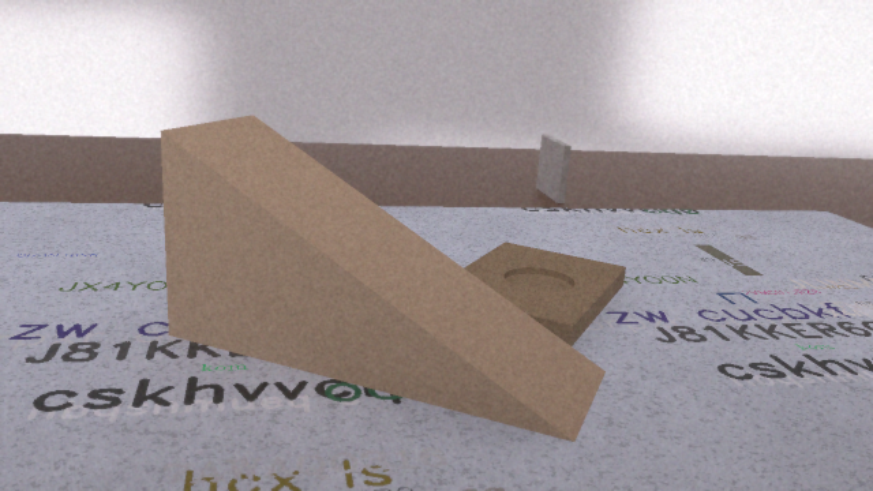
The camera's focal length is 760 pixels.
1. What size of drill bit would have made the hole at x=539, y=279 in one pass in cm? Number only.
3.2
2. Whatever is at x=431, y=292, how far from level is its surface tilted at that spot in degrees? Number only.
27
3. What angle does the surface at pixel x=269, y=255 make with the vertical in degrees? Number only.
0
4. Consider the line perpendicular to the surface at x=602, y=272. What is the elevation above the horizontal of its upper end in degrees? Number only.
90
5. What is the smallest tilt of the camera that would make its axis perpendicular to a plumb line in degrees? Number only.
17
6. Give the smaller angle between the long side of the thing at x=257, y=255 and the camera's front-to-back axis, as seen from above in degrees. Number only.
69
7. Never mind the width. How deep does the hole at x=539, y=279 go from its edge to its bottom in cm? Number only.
0.3
